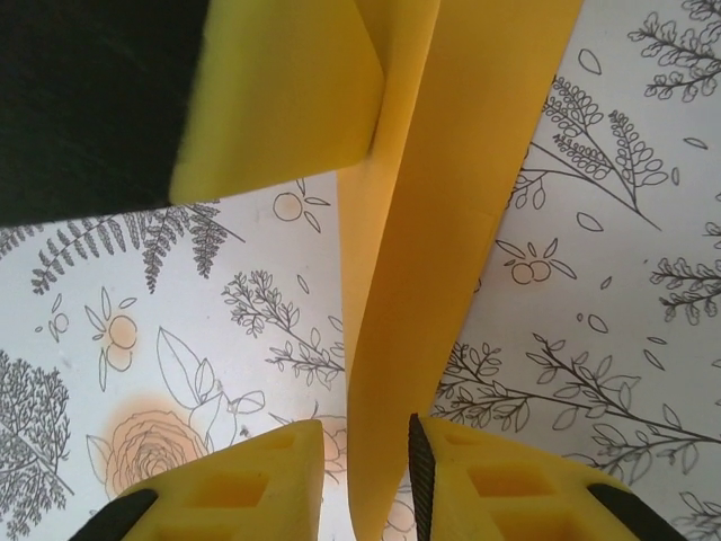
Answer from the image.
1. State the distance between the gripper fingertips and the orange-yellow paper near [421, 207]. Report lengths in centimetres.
5.2 centimetres.
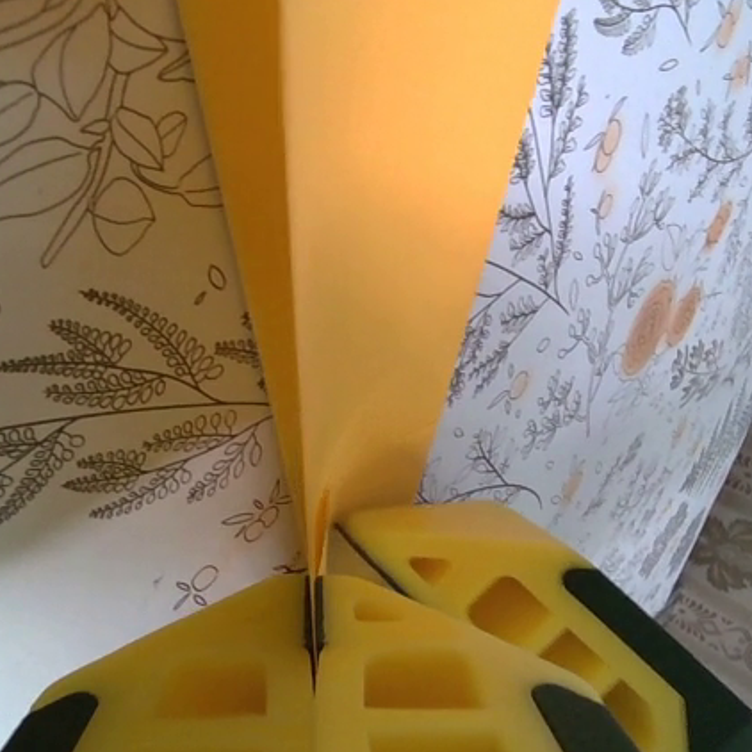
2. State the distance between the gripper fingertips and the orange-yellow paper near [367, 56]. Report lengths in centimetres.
7.5 centimetres.
